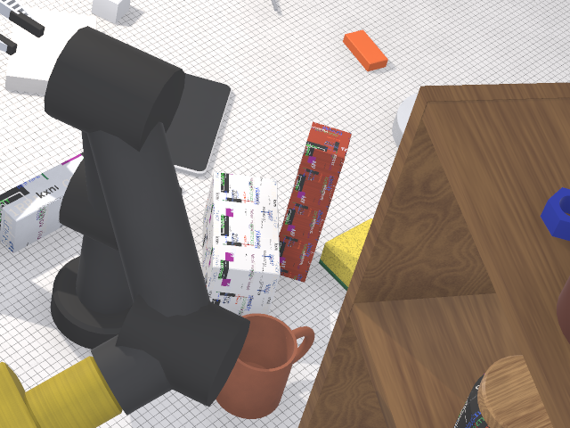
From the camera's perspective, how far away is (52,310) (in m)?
1.48

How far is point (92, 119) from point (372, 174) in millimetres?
592

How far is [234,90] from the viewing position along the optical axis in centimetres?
177.2

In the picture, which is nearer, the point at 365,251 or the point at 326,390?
the point at 365,251

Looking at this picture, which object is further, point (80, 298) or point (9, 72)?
point (9, 72)

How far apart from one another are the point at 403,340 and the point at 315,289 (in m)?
0.36

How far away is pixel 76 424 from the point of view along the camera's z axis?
1.21 meters

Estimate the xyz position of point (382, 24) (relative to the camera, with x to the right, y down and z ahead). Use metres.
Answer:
(0.126, -0.244, 1.913)

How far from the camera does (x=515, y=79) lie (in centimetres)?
189.1

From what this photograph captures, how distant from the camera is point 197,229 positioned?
1.61 meters

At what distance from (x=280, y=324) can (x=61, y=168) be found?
0.30m

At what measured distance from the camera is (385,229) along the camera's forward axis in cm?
118.2

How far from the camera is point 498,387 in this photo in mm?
1069

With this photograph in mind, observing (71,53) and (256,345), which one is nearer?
(71,53)

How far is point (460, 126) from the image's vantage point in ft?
3.51

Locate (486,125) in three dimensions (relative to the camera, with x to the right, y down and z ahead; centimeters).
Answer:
(14.6, -6.4, 107.5)

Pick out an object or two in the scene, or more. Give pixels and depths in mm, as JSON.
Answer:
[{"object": "box", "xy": [241, 242], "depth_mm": 1509}, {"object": "mug", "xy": [263, 352], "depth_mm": 1481}]

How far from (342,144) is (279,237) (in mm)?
140
